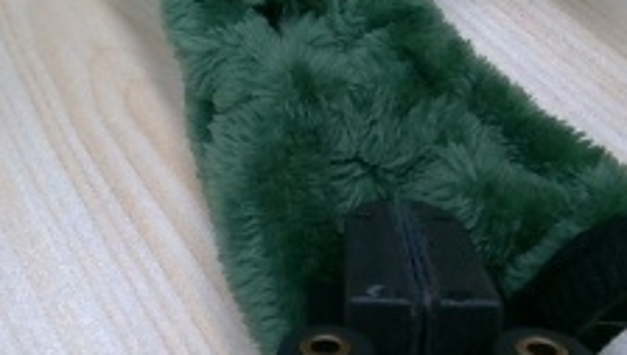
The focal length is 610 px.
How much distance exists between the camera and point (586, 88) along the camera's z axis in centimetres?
12.6

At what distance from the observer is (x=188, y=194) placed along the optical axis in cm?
12.9

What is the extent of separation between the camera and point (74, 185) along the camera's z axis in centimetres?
13.4

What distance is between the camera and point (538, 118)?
0.093 metres

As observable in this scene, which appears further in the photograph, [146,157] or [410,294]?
[146,157]

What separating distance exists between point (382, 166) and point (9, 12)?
0.116 m

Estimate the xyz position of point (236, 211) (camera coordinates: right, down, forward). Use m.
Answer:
(-0.012, 0.005, 0.094)

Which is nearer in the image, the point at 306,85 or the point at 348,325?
the point at 348,325

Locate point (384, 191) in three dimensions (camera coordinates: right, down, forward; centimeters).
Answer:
(1.1, 0.2, 9.4)

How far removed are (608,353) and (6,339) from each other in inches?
4.48

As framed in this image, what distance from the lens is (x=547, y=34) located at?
0.133 m

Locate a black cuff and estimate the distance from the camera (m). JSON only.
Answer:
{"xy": [600, 275], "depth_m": 0.080}

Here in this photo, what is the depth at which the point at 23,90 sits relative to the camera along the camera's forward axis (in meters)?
0.147

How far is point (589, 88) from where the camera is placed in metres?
0.126

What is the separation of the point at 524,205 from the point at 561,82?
0.169 feet

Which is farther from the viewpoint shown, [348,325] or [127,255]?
[127,255]

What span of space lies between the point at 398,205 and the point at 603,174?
0.099 feet

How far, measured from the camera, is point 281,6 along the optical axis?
0.393 ft
